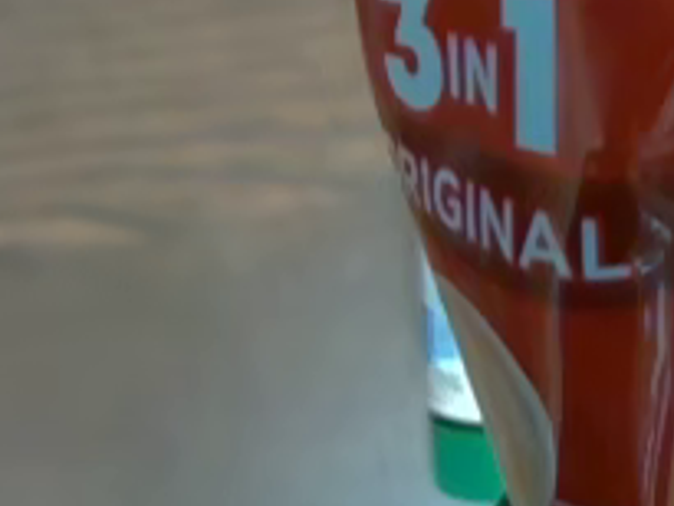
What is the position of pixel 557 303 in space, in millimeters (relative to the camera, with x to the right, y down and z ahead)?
(14, 3, 67)

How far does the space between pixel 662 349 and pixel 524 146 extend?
16mm

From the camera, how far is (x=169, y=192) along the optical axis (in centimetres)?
40.2

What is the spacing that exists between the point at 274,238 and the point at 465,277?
32.4 cm

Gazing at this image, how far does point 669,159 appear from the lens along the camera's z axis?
0.208 feet

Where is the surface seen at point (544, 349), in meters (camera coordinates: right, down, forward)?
(0.013, 0.006, 0.068)

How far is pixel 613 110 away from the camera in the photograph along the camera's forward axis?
0.063 metres

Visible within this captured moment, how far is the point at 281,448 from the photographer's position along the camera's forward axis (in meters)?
0.397

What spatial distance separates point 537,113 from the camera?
2.57 inches

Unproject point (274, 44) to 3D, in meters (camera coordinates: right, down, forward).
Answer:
(-0.021, -0.075, 0.391)

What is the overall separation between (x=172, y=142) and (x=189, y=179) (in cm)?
1.4

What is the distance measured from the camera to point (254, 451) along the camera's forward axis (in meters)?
0.399

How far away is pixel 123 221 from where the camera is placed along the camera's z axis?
0.406 meters

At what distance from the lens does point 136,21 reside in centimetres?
40.2

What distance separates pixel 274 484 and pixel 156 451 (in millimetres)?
43

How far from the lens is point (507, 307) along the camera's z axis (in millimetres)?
69

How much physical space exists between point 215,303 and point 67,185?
6.8 cm
